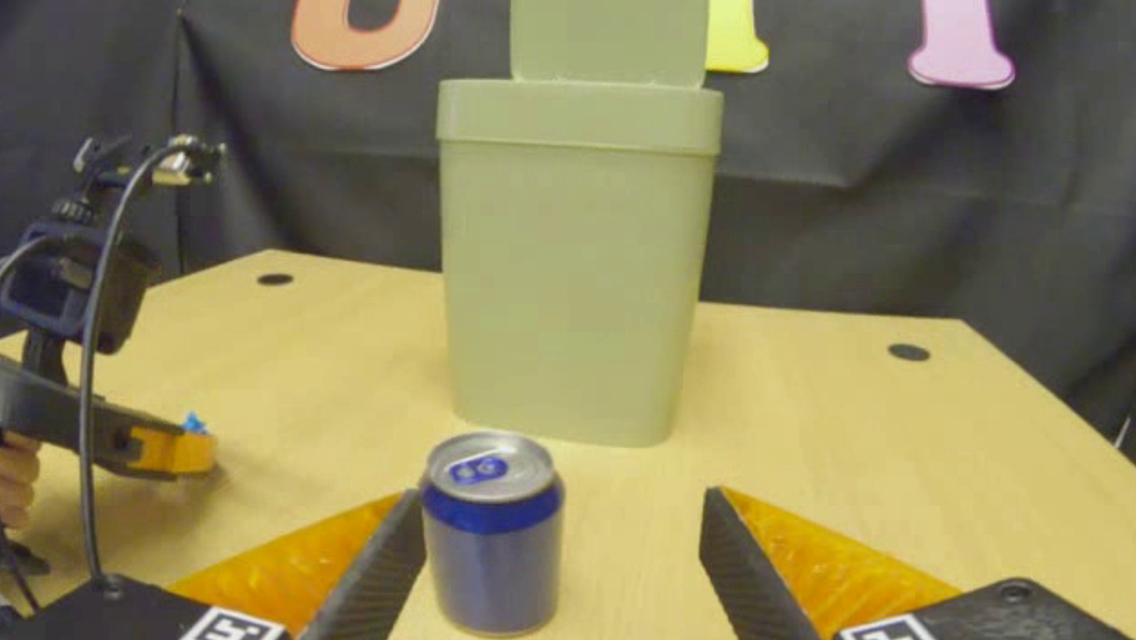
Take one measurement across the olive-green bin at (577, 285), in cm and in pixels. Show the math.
Real size ≈ 18.6 cm
Opposite edges: (439, 163), (713, 192)
Size in pixels = √((713 − 439)² + (192 − 163)²) = 276 px
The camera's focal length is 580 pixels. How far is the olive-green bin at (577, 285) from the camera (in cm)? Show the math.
Distance from the camera = focal length × real size / size in pixels = 580 × 18.6 / 276 = 39.1 cm
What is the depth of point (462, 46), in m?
0.848
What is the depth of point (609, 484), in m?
0.372
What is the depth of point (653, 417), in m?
0.420
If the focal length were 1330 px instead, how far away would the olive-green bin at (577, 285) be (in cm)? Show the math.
Distance from the camera = focal length × real size / size in pixels = 1330 × 18.6 / 276 = 89.6 cm
